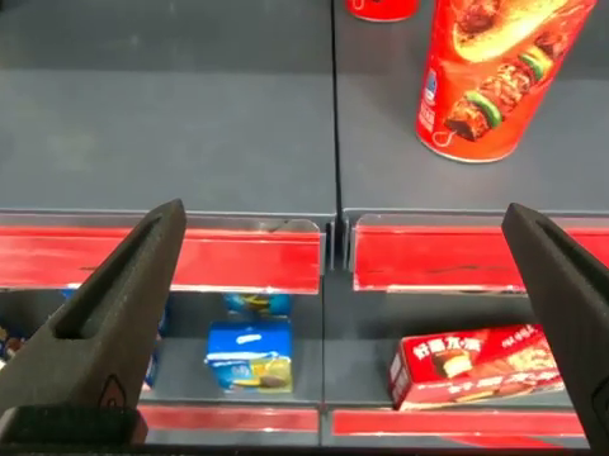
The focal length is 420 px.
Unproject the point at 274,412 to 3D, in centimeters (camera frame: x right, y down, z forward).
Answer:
(-3.9, 24.7, 55.5)

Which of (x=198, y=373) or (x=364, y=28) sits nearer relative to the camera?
(x=364, y=28)

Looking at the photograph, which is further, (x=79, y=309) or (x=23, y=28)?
(x=23, y=28)

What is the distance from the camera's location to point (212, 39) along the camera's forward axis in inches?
13.29

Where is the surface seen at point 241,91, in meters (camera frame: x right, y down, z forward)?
(-0.044, -0.096, 0.294)

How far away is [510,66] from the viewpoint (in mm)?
196

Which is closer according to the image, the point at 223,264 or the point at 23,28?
the point at 223,264

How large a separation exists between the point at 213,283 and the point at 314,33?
0.732 feet

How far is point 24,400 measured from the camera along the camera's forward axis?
2.54 inches

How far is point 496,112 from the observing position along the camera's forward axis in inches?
8.43

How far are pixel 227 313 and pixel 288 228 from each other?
41.5 cm

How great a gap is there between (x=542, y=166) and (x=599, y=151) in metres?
0.040

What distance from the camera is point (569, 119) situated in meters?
0.262

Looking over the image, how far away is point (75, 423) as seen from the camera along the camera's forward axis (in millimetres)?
63

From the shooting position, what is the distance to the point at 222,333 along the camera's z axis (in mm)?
483

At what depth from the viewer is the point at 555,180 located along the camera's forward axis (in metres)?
0.231

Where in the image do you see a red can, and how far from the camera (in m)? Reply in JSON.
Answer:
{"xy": [491, 76], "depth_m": 0.202}

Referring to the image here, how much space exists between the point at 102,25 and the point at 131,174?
18.8 cm
